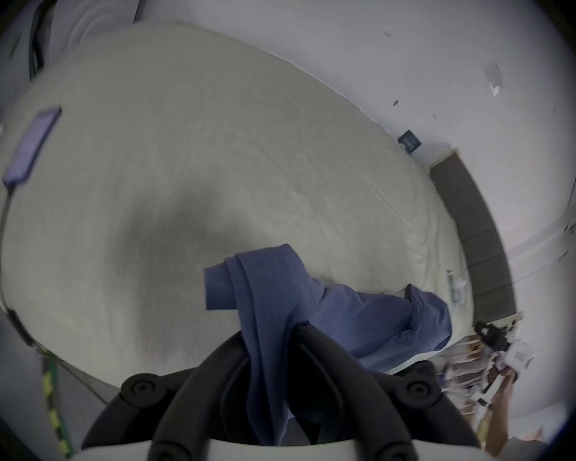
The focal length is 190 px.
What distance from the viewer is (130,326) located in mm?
142

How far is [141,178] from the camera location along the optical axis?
19.9cm

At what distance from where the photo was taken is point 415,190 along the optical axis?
2.316ft

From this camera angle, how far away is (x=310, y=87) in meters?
0.62

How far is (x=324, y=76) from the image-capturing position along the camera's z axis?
2.611 ft

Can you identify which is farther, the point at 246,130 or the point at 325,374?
the point at 246,130

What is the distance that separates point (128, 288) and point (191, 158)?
0.654ft

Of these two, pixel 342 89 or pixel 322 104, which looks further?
pixel 342 89

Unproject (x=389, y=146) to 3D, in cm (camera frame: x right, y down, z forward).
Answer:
(49.4, -40.4, 77.5)

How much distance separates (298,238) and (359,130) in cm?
58.7

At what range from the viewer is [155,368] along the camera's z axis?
139 millimetres

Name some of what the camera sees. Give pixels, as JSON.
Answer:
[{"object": "cloth", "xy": [360, 314]}]

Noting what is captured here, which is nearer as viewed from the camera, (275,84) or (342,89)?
(275,84)

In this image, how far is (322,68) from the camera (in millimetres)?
757

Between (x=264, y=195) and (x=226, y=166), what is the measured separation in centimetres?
7.7

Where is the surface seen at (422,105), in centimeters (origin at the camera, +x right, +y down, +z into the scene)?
(84.7, -78.3, 81.4)

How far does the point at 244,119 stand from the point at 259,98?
0.395 feet

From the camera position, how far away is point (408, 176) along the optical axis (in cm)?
73.2
